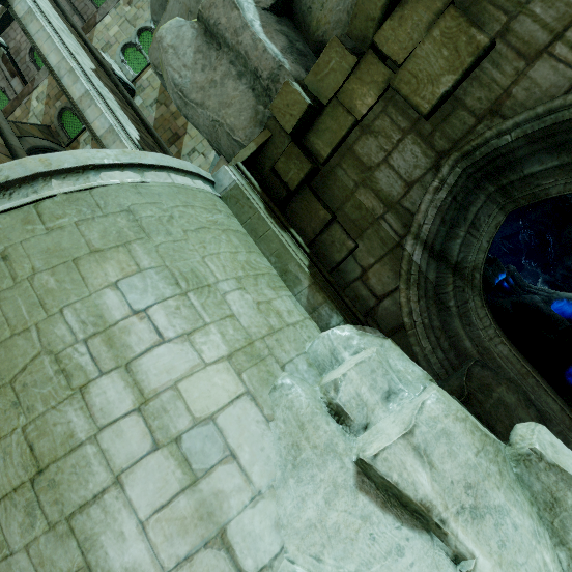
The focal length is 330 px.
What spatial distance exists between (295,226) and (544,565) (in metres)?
4.66

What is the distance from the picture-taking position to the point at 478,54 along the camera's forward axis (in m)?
3.77

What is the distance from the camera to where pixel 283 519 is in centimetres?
259

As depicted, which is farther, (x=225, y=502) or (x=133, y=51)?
(x=133, y=51)

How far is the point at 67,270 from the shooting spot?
10.1ft

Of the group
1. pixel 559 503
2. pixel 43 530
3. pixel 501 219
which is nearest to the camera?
pixel 43 530

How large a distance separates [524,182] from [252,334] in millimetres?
3907

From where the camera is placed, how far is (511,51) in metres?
3.73

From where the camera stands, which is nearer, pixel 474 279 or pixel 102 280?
pixel 102 280

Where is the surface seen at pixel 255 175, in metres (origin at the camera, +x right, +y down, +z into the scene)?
(-0.49, -1.78, 5.43)

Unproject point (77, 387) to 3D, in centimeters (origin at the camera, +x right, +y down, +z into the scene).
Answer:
(-170, 83, 269)

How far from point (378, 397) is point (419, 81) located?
378 centimetres

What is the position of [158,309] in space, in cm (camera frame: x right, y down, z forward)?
(-122, 23, 315)

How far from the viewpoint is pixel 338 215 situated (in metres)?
5.14

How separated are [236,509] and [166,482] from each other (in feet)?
1.91

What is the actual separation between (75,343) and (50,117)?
1817 cm

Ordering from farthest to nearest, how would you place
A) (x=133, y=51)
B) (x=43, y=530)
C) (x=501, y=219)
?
1. (x=133, y=51)
2. (x=501, y=219)
3. (x=43, y=530)

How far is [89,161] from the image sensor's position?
369 cm

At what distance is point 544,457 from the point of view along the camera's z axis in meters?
2.80

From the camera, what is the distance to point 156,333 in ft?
9.93

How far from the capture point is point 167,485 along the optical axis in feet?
8.24

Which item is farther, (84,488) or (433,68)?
(433,68)

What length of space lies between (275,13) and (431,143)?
362cm
